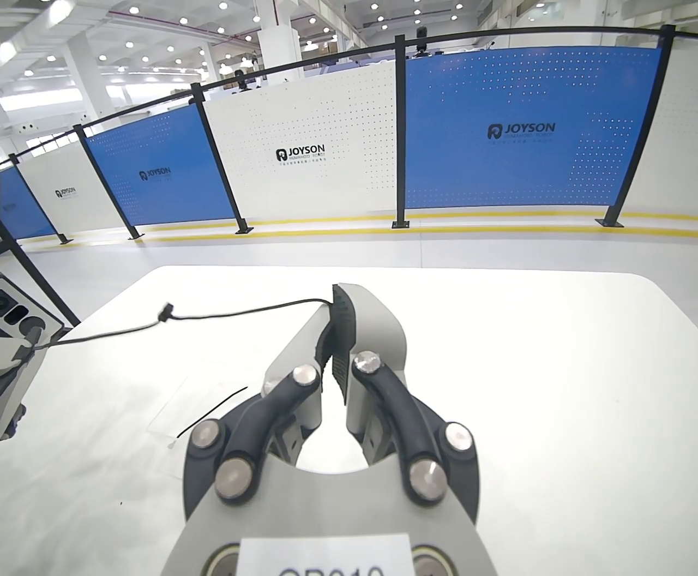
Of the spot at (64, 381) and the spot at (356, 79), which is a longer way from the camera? The spot at (356, 79).
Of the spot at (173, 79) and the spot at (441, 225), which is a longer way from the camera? The spot at (173, 79).
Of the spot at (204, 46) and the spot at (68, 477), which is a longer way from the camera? The spot at (204, 46).
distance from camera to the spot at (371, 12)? 13.7 feet.
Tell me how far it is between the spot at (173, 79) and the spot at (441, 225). 18.7 feet.
